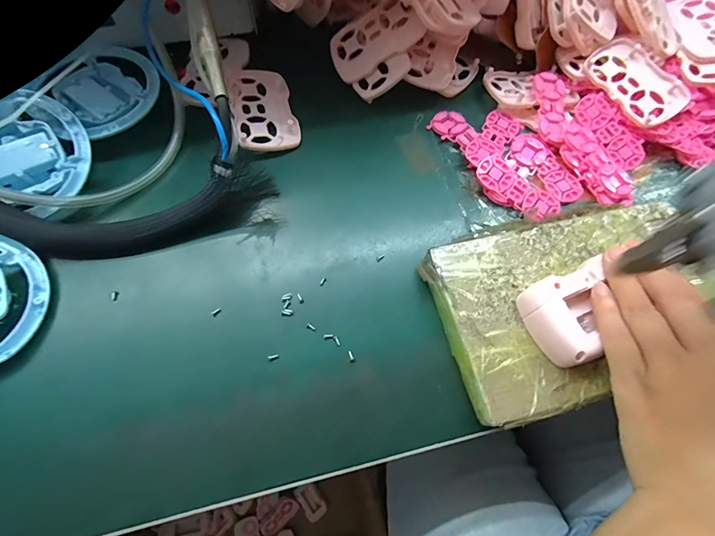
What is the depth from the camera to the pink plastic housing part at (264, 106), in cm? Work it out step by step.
Edges: (263, 70), (263, 152)
Physical span parallel to the image plane ≈ 7.3 cm
Apparent span = 152 - 70 = 82 px
Focal length ≈ 350 px
Distance = focal length × physical span / apparent span = 350 × 7.3 / 82 = 31.2 cm
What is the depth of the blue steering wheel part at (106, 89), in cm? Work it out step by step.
Edges: (79, 119), (149, 60)
Physical span parallel to the image plane ≈ 8.0 cm
Apparent span = √((149 - 79)² + (119 - 60)²) = 92 px
Distance = focal length × physical span / apparent span = 350 × 8.0 / 92 = 30.4 cm
